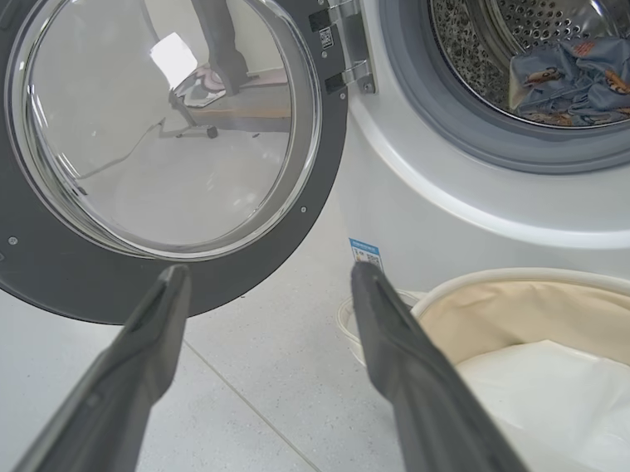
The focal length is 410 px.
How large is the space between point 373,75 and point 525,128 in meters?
0.186

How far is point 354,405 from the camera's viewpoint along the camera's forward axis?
64.6 centimetres

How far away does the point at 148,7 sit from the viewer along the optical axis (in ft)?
1.183

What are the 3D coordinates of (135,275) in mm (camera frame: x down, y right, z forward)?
(44, -194, 429)

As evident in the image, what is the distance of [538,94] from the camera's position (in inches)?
21.45

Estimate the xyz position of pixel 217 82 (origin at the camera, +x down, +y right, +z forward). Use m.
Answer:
(-0.163, -0.105, 0.423)

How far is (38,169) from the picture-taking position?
1.124 ft

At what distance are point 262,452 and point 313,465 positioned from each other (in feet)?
0.263

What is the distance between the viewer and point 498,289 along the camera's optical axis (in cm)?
50.4

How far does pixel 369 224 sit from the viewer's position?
27.31 inches

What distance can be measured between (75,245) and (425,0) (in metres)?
0.481

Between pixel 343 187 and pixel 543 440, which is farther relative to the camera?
pixel 343 187

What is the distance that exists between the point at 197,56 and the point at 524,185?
0.385 metres

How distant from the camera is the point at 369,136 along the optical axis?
578mm

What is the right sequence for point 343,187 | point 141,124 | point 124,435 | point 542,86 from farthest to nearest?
point 343,187 > point 542,86 > point 141,124 > point 124,435

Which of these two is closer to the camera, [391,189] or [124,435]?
[124,435]

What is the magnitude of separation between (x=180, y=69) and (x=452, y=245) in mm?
417

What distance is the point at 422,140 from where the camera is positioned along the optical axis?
54.4 cm

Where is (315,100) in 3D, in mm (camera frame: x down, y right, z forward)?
(-157, 0, 476)

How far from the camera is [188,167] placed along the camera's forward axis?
438 millimetres

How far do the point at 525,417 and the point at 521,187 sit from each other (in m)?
0.248

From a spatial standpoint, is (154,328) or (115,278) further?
(115,278)

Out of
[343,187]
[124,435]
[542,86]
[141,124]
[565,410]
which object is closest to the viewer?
[124,435]
